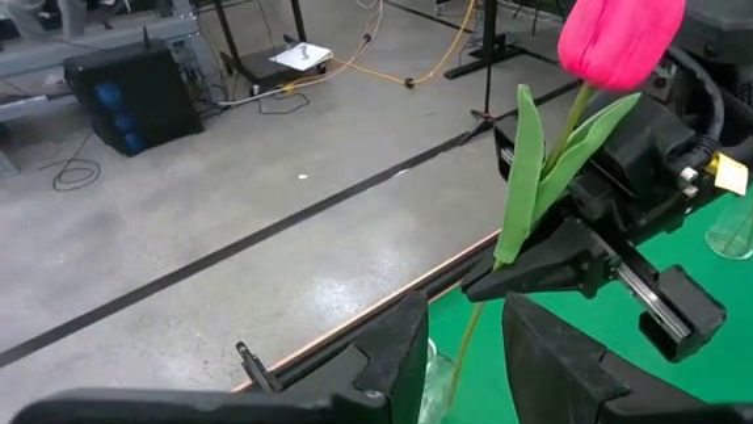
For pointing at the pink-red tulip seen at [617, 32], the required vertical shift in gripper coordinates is up.
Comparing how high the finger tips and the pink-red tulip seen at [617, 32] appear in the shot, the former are lower.
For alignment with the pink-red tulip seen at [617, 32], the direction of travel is right.
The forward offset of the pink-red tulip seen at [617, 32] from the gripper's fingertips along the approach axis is 74 mm.
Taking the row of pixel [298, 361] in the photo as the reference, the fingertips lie above it.
